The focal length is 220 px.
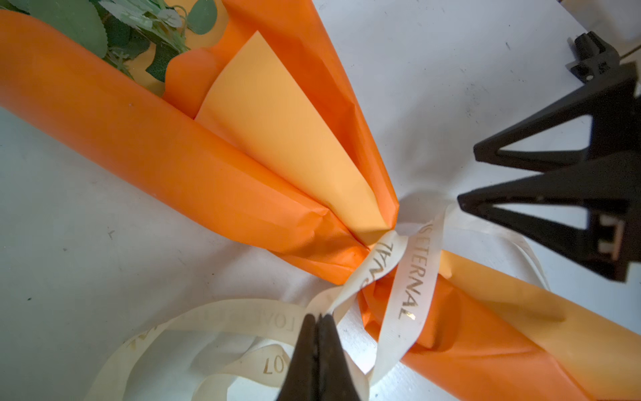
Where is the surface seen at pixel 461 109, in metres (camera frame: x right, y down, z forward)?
(0.168, -0.100, 0.263)

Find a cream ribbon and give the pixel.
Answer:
(412, 277)

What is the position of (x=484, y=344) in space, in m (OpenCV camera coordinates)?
(0.097, 0.079, 0.131)

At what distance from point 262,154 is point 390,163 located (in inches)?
5.26

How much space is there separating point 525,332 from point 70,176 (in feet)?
1.08

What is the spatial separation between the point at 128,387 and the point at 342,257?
163 mm

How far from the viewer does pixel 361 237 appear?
165 mm

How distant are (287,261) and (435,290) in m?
0.11

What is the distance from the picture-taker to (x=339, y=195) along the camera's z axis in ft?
0.51

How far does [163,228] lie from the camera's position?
0.17 meters

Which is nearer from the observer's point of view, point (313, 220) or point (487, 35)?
point (313, 220)

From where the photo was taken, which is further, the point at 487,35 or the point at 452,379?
the point at 487,35

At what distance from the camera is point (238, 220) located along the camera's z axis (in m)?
0.15

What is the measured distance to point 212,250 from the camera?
0.18 metres

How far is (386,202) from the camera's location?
16.6cm

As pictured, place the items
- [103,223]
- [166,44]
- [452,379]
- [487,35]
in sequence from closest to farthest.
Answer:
[452,379] → [103,223] → [166,44] → [487,35]

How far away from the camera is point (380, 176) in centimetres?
16.6

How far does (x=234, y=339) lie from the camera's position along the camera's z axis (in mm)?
164
